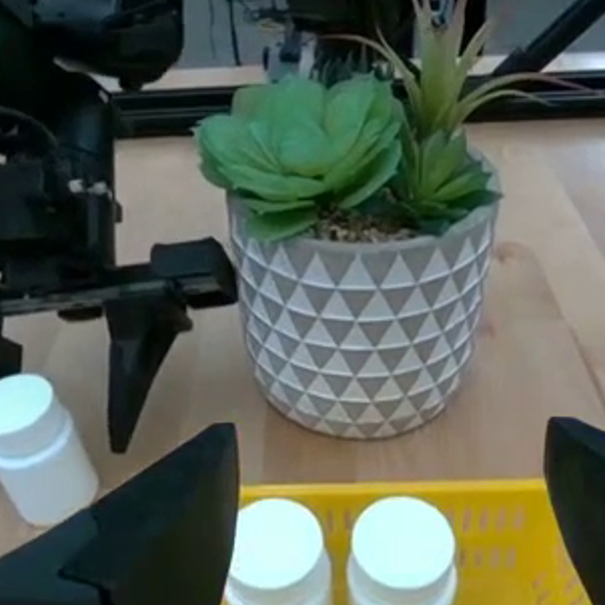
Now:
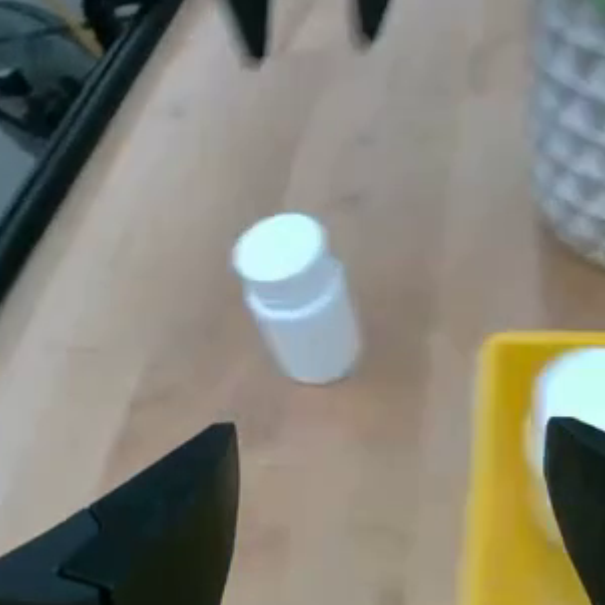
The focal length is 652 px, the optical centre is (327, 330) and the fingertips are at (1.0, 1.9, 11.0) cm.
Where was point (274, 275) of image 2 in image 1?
[6, 429]
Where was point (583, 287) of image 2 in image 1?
[291, 441]
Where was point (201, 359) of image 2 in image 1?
out of view
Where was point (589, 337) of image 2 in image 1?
[273, 489]
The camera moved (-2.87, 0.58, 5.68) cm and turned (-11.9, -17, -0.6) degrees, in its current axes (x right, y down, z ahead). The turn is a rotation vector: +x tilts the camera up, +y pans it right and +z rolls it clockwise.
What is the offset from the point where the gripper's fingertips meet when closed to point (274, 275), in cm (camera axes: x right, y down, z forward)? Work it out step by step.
In image 1: (6, 429)
Lens distortion: small
With the camera's turn undone = (6, 429) rotated by (11.9, 17, 0.6) degrees = (223, 287)
Shift in x = 223 − 274 = -51 px
Pixels from centre = 223 − 327 = -104 px
Depth = (focal length × move right − pixels from centre × move ahead) ÷ shift = (652 × (-2.87) − (-104) × 5.68) ÷ (-51) = (-1871.24 − (-590.72)) ÷ (-51) = -1280.52 ÷ (-51) = 25.1 cm
Right of the camera = (x − centre x) × depth ÷ focal length = (274 − 327) × 25.1 ÷ 652 = -2.0 cm
Down from the camera = (y − centre y) × depth ÷ focal length = (275 − 330) × 25.1 ÷ 652 = -2.1 cm
Offset = (right, down, depth) − fingertips = (-2.0, -2.1, 25.1) − (1.0, 1.9, 11.0) = (-3.0, -4.0, 14.1) cm
Would the fingertips close on that exact spot? no
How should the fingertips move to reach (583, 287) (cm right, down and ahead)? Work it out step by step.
In image 1: (291, 441)
Lens distortion: small
With the camera's turn undone = (291, 441) rotated by (11.9, 17, 0.6) degrees = (487, 305)
Shift in x = 487 − 583 = -96 px
Pixels from centre = 487 − 327 = 160 px
Depth = (focal length × move right − pixels from centre × move ahead) ÷ shift = (652 × (-2.87) − 160 × 5.68) ÷ (-96) = (-1871.24 − 908.8) ÷ (-96) = -2780.04 ÷ (-96) = 29.0 cm
Right of the camera = (x − centre x) × depth ÷ focal length = (583 − 327) × 29.0 ÷ 652 = 11.4 cm
Down from the camera = (y − centre y) × depth ÷ focal length = (287 − 330) × 29.0 ÷ 652 = -1.9 cm
Offset = (right, down, depth) − fingertips = (11.4, -1.9, 29.0) − (1.0, 1.9, 11.0) = (10.4, -3.8, 18.0) cm
Would the fingertips close on that exact spot? no
